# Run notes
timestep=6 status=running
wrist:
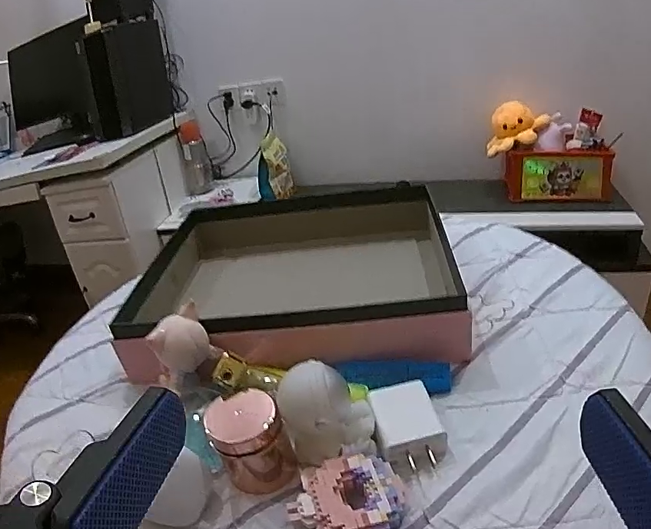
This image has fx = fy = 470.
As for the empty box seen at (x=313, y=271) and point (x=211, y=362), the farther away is the empty box seen at (x=313, y=271).
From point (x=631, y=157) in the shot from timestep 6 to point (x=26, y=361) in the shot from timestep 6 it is 7.8 ft.
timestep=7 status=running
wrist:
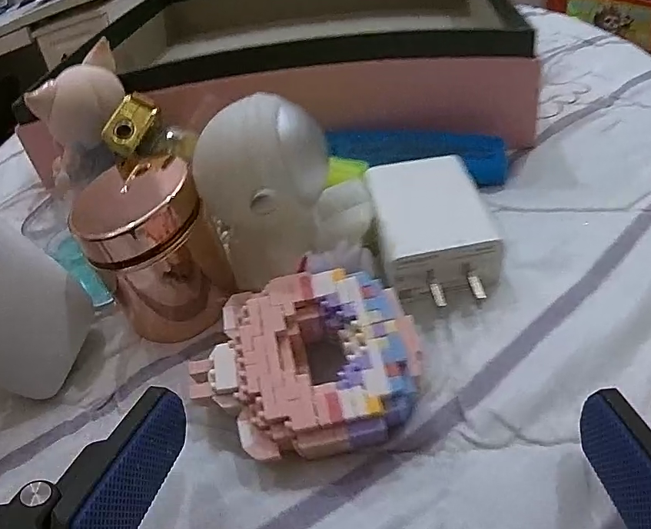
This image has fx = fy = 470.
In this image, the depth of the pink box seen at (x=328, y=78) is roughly 0.6 ft.
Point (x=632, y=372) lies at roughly 0.4 ft from the camera.
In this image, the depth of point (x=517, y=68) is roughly 0.6 ft.
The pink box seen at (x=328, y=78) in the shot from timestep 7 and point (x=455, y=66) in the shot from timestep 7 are 0.2 ft apart.
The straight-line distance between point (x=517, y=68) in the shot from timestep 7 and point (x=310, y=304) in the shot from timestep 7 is 0.4 ft.
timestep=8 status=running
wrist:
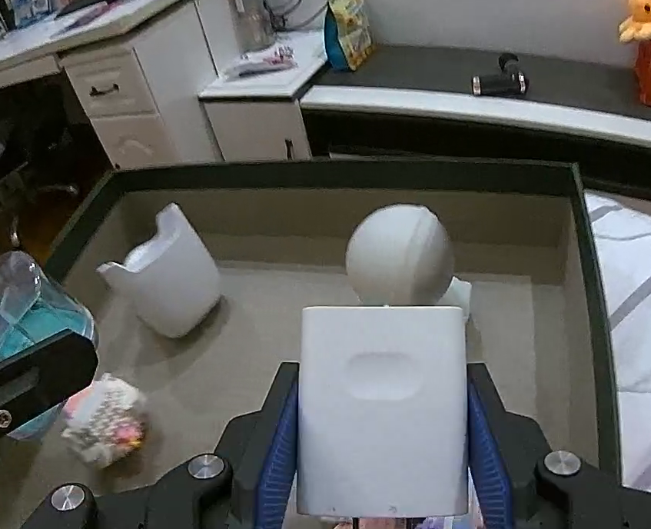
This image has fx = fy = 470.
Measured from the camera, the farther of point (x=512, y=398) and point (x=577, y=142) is point (x=577, y=142).
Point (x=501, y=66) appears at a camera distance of 3.3 ft.
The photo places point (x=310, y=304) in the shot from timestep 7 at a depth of 0.4 ft.
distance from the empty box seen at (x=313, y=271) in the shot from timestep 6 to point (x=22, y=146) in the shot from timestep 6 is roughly 6.7 ft
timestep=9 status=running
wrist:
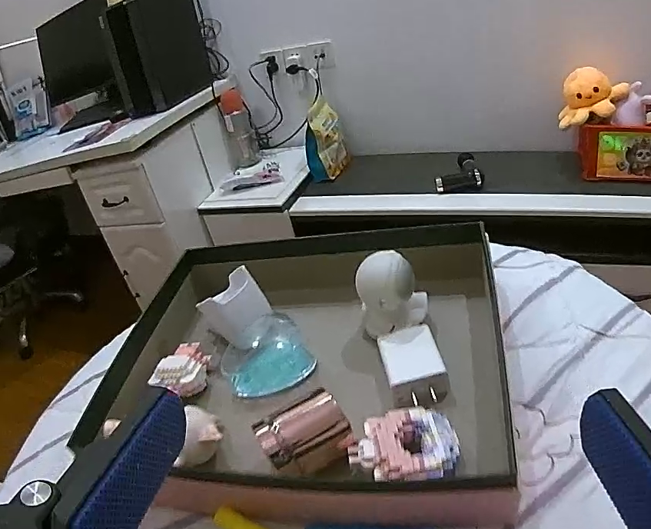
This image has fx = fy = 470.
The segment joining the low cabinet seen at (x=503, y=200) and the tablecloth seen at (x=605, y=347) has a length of 2.8 ft.
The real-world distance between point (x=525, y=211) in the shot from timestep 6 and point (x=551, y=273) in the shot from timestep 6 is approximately 3.0 ft.
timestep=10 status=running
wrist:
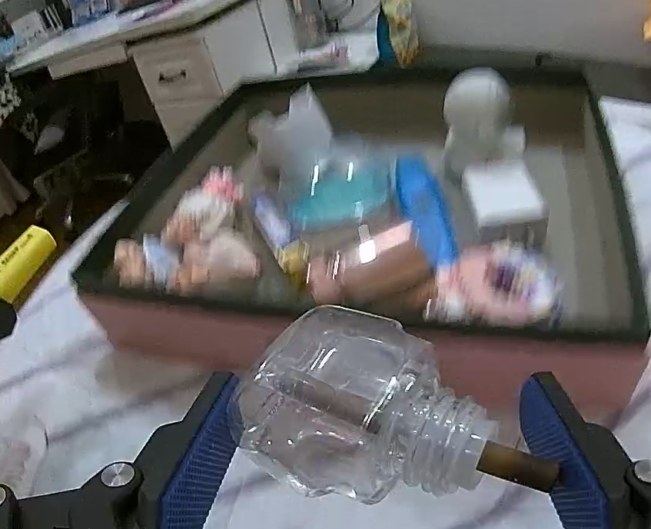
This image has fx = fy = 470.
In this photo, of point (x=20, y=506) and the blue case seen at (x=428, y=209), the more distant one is the blue case seen at (x=428, y=209).
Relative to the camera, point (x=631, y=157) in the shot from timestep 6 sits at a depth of 4.4 ft.
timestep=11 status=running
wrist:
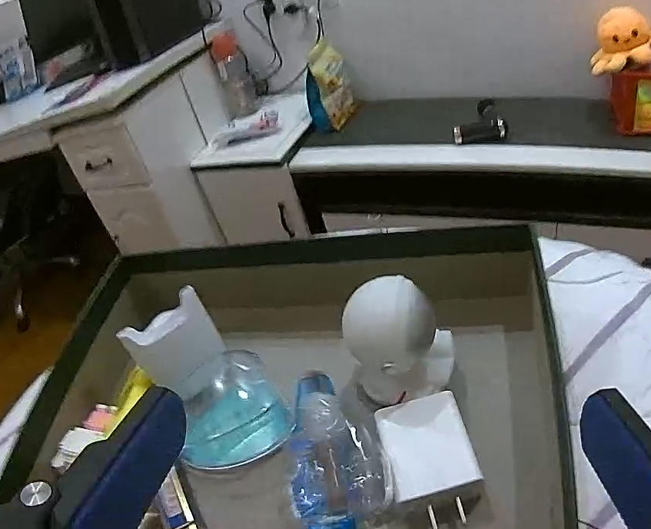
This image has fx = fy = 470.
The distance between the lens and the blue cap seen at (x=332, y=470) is 0.6 ft.
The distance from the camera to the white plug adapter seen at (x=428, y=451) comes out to 0.6 ft.
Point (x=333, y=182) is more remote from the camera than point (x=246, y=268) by 2.8 ft.
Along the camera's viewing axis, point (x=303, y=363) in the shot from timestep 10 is 0.4 ft out.
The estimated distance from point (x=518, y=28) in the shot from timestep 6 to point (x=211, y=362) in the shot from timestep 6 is 4.6 ft.
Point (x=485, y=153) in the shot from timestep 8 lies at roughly 3.2 ft from the camera.
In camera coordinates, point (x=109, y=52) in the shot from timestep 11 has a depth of 3.6 ft.
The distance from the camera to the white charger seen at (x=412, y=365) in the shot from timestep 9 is 1.0 ft.
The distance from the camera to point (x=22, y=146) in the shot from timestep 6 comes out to 6.1 ft.
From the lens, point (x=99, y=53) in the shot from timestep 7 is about 0.6 ft away.
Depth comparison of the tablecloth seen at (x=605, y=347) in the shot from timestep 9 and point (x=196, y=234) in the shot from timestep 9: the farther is point (x=196, y=234) in the shot from timestep 9.
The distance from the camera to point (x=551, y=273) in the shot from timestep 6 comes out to 1.4 ft.
